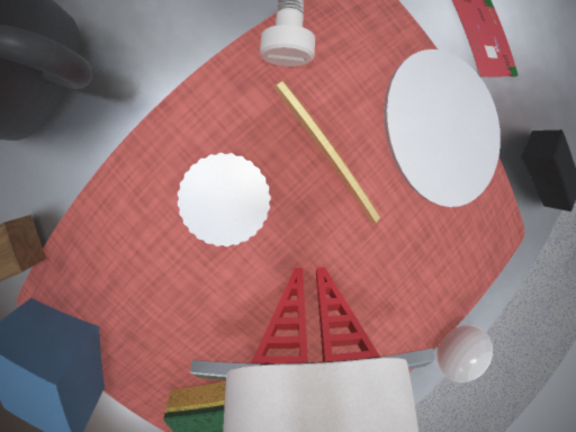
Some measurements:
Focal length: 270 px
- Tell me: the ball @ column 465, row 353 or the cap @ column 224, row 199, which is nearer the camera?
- The cap.
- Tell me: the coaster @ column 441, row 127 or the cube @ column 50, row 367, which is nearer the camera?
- The cube.
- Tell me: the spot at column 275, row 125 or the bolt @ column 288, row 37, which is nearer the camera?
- The bolt @ column 288, row 37.
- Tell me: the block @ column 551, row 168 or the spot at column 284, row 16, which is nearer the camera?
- The spot at column 284, row 16.
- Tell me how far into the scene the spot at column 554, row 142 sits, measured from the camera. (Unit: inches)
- About 4.8 in.
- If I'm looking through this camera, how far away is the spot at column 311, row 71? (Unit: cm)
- About 11.5 cm.
